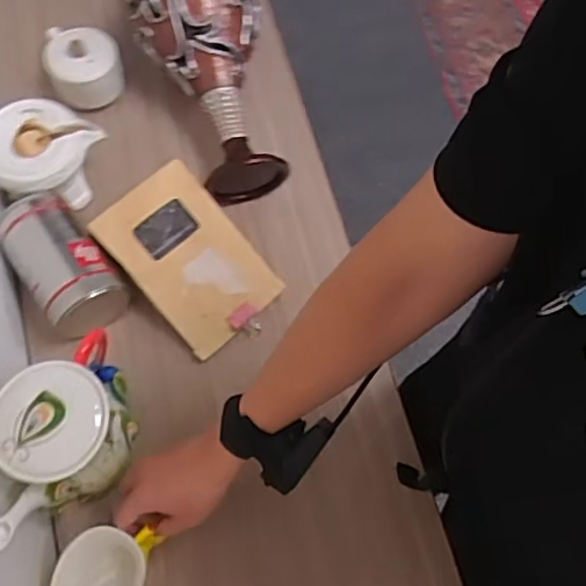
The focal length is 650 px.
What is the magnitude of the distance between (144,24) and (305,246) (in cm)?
35.5

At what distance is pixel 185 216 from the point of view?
749 mm

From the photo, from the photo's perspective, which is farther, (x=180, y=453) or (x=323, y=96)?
(x=323, y=96)

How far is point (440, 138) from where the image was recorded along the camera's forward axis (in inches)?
65.26

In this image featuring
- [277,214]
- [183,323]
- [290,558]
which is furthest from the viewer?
[277,214]

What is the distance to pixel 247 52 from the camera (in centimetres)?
79.3

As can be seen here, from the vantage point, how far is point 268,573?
664 mm

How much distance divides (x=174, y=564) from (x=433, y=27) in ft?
5.000

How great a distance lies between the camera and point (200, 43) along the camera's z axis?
756 mm

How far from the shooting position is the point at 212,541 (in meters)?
0.671

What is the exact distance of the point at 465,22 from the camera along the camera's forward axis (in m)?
1.730

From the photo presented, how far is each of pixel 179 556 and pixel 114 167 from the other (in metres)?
0.497

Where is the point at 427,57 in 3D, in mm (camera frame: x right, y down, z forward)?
(349, -610, 1696)

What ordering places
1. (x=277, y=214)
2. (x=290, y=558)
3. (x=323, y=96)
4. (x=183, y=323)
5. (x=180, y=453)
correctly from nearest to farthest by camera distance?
(x=180, y=453)
(x=290, y=558)
(x=183, y=323)
(x=277, y=214)
(x=323, y=96)

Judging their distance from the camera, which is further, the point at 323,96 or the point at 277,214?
the point at 323,96

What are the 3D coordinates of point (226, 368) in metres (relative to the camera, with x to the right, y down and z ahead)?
(-0.075, 0.086, 0.739)

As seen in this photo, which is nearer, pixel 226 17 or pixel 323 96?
pixel 226 17

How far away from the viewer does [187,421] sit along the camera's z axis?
0.714 meters

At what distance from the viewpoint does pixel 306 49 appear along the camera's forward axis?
1.673 m

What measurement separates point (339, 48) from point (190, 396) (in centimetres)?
123.8

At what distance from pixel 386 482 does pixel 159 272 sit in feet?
1.112

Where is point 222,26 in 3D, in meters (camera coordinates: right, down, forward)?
(-0.081, -0.308, 0.763)

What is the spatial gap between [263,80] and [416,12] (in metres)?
1.059
